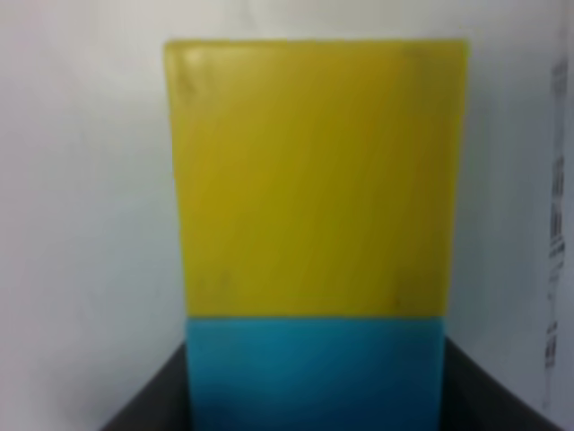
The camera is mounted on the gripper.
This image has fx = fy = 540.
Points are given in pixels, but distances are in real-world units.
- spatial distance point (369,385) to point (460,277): 4.9 cm
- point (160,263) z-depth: 12.9 cm
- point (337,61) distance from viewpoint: 7.6 cm
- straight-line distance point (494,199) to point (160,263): 7.9 cm
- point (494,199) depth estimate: 12.3 cm
